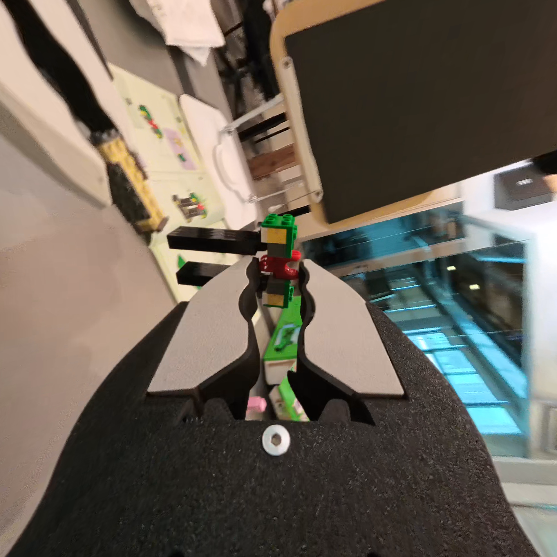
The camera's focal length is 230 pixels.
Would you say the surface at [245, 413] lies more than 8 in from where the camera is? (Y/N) Y
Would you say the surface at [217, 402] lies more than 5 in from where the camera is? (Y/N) N
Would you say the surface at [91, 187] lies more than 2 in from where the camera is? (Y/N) Y
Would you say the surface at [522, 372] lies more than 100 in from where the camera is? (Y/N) Y
